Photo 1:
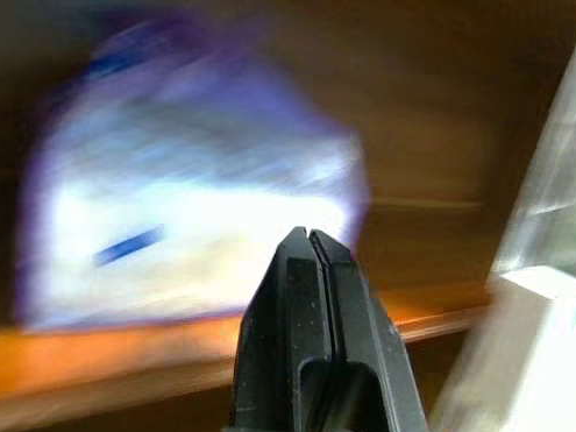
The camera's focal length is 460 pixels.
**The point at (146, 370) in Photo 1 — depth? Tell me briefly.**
Depth: 7.4 inches.

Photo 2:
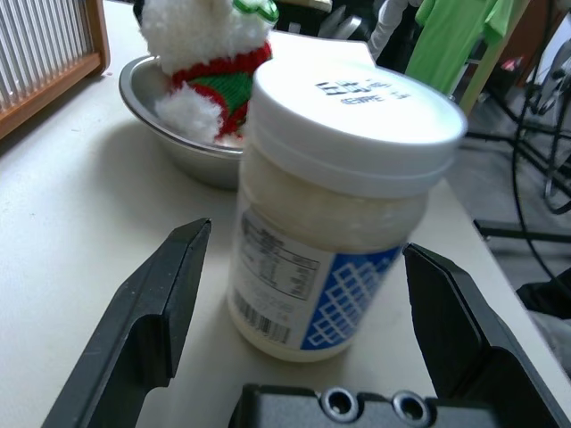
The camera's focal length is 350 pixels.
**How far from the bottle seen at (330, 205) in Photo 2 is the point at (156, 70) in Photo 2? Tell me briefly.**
8.0 inches

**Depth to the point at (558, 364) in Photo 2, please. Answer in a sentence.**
The camera is 6.4 inches from the point at (558, 364) in Photo 2.

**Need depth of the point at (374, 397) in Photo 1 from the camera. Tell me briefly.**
2.7 inches or so.

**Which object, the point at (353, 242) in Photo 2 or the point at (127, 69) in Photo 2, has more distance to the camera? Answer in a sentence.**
The point at (127, 69) in Photo 2 is deeper.

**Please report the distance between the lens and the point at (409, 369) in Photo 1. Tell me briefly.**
2.8 inches, roughly.

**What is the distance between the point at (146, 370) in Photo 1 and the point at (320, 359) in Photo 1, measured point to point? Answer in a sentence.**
I'd say 5.6 inches.

